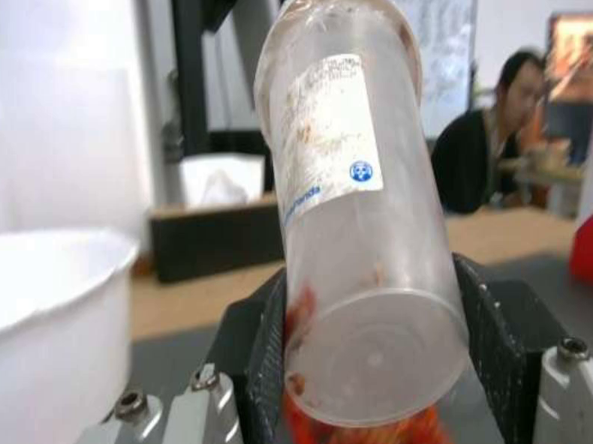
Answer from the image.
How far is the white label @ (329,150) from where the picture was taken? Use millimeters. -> Approx. 109 millimeters.
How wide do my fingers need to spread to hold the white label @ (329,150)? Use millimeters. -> Approx. 31 millimeters.
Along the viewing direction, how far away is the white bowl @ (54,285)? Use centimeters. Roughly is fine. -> Approx. 35 centimeters.
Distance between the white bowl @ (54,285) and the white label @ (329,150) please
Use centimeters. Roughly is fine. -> Approx. 37 centimeters.
